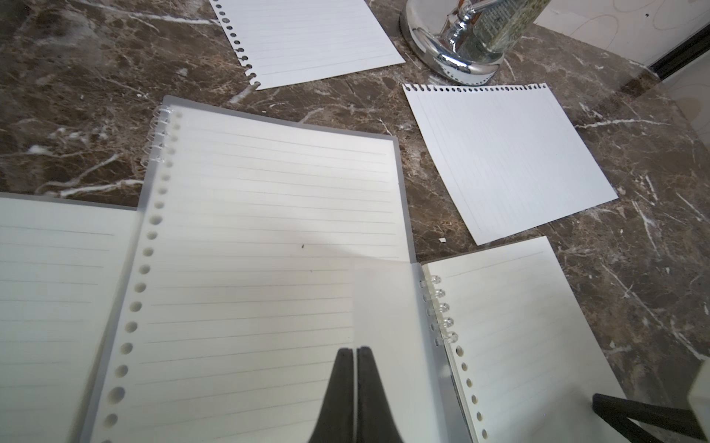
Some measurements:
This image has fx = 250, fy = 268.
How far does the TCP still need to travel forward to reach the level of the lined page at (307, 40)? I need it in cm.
24.7 centimetres
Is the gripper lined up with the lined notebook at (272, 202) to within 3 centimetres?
nope
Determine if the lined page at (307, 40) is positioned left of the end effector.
yep
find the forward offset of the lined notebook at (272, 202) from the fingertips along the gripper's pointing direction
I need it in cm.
10.4 centimetres
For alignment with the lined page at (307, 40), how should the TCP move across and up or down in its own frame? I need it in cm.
4.7 centimetres to the left, 12.8 centimetres up
